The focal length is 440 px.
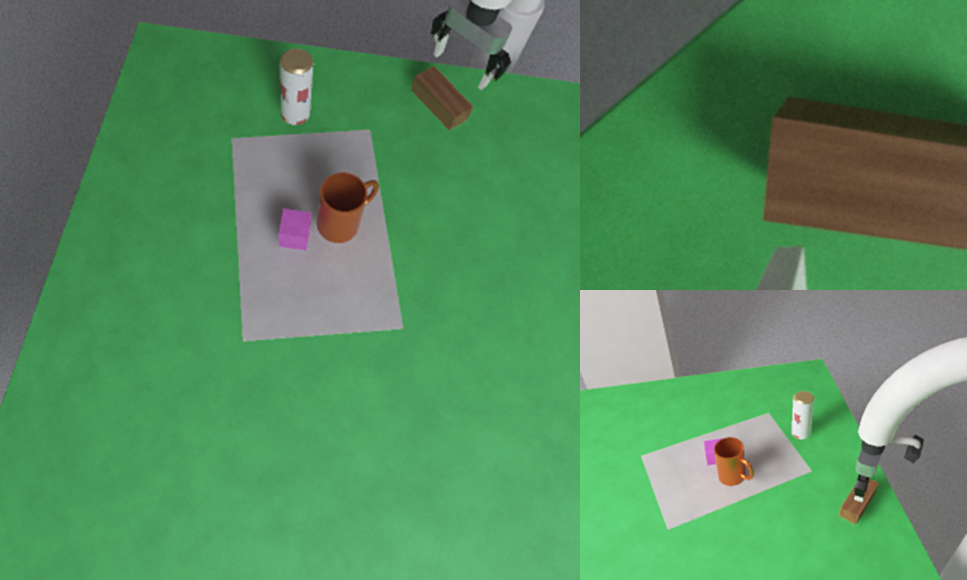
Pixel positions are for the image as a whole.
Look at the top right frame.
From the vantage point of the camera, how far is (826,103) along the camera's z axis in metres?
0.20

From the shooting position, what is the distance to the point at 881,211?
0.17 meters

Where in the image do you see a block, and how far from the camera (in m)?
[905,178], 0.166 m

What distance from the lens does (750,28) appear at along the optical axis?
7.68 inches

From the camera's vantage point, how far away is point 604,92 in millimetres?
1267

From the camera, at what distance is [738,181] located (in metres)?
0.22

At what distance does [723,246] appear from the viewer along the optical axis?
234mm

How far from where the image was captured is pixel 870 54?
18.8 cm
